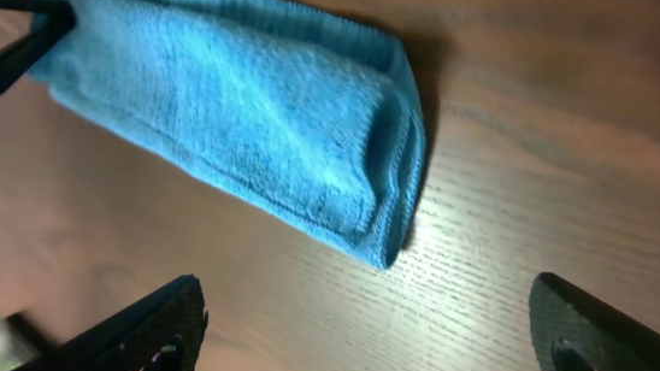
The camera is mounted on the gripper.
Question: Does the direction the gripper faces take it within 3 cm of the cloth at column 248, row 84?
Answer: no

Question: how much further does the gripper need to advance to be level with the cloth at column 248, row 84
In centimetres, please.
Answer: 11

